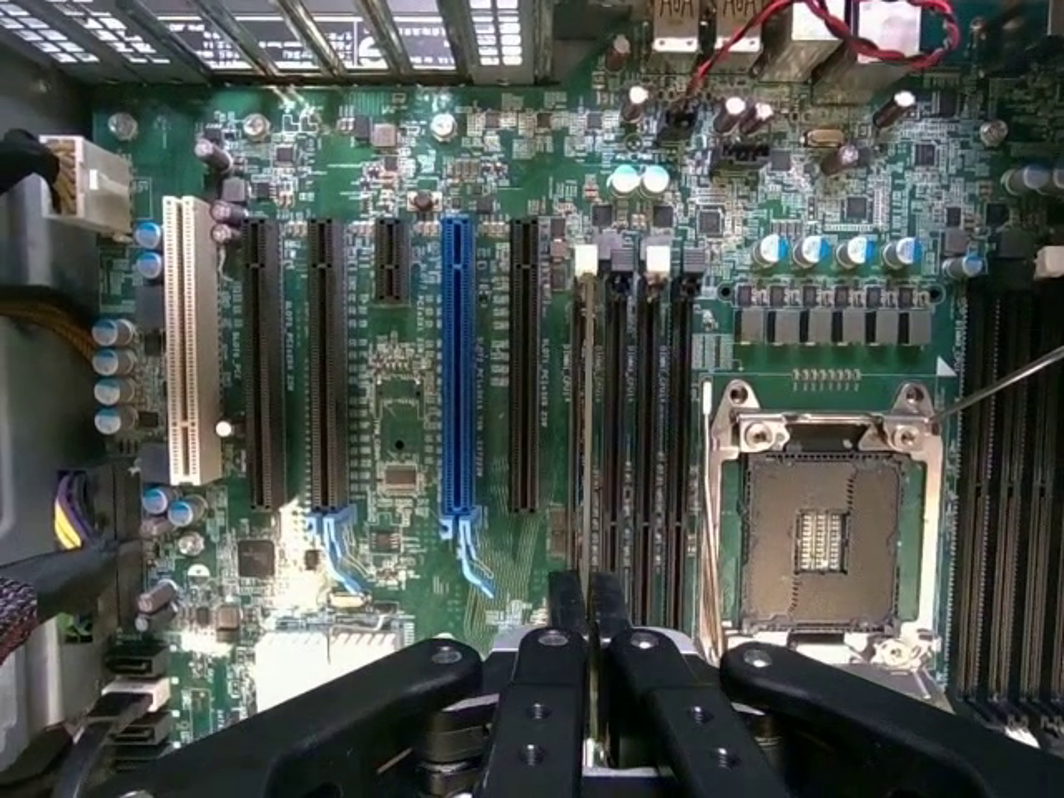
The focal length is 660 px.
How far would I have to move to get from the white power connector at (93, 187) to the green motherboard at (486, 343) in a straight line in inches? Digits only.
4.7
